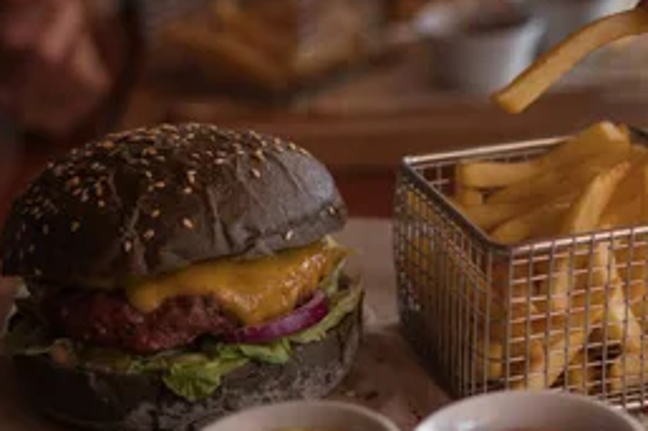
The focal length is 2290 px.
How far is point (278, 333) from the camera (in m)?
0.72
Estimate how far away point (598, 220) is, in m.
0.72
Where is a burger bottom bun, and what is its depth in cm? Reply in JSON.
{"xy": [172, 409], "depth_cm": 71.0}
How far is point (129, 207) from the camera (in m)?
0.71
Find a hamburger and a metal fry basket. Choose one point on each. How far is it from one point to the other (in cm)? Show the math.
Hamburger: at (177, 281), depth ≈ 71.2 cm
Metal fry basket: at (578, 296), depth ≈ 71.1 cm
Offset across the image ≈ 12.5 cm
Depth offset = 71.2 - 71.1 = 0.1 cm
Total distance = √(offset across the image² + depth offset²) = √(12.5² + 0.1²) = 12.5 cm
